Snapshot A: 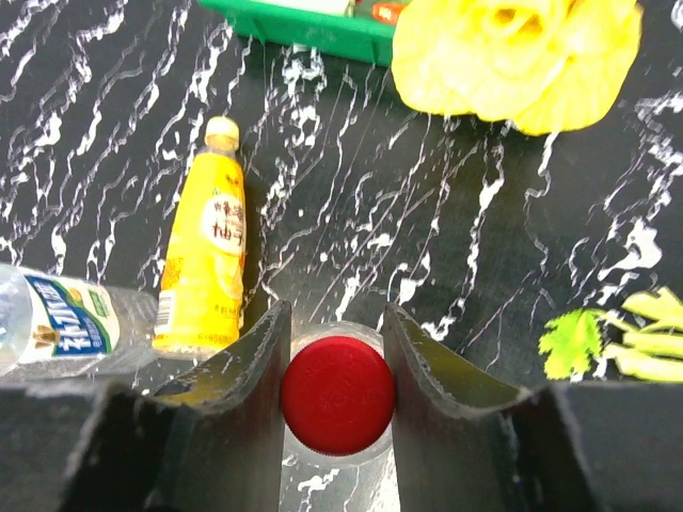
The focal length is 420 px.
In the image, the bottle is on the left.
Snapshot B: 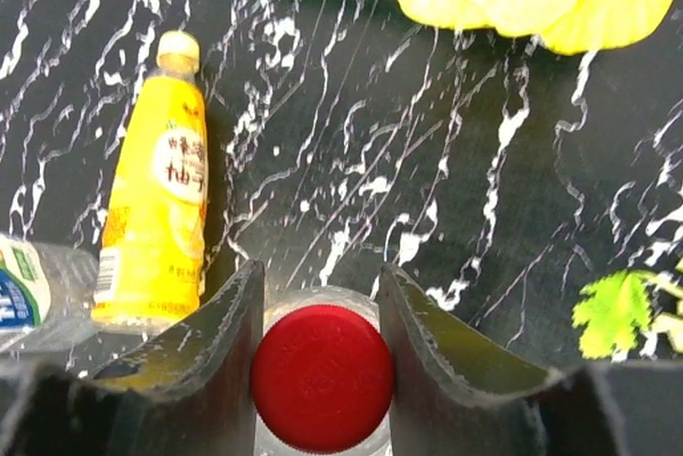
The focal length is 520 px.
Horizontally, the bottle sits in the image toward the left.
